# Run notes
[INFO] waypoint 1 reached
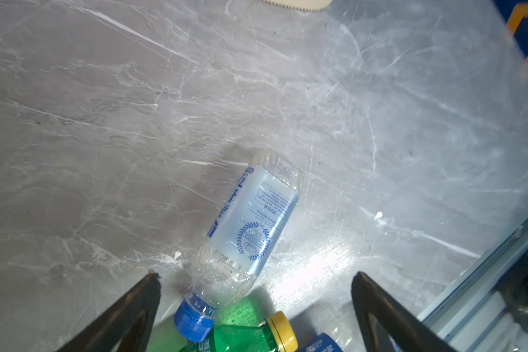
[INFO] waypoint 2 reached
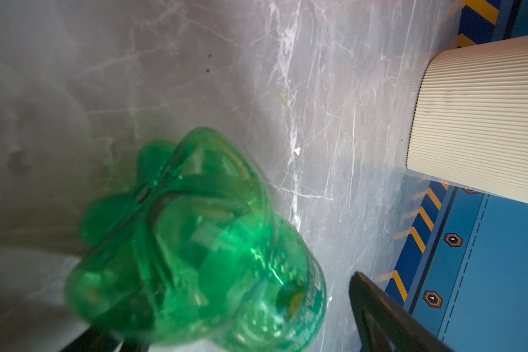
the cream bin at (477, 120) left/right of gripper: right
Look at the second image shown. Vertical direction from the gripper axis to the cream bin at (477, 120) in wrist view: up
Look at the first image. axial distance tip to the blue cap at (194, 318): 3.2 cm
